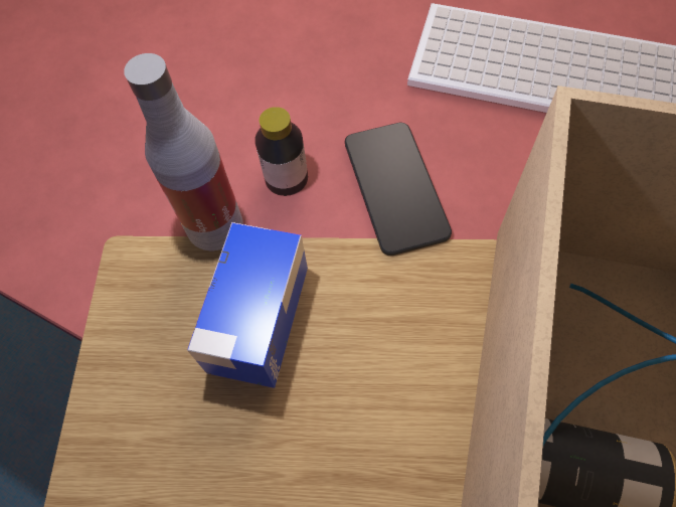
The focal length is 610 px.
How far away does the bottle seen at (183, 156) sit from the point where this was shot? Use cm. Maybe 49.9 cm.
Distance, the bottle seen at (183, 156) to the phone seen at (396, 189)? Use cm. ~24.2 cm
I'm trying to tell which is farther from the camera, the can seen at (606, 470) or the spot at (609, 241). That's the spot at (609, 241).
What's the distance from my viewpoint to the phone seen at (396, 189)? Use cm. Around 64.9 cm.
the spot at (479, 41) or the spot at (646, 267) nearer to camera The spot at (646, 267), it seems.
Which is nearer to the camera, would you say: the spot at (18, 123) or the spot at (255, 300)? The spot at (255, 300) is closer.
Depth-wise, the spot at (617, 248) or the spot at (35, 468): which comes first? The closer one is the spot at (617, 248).
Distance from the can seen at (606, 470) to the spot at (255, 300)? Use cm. About 30.9 cm, straight-line.
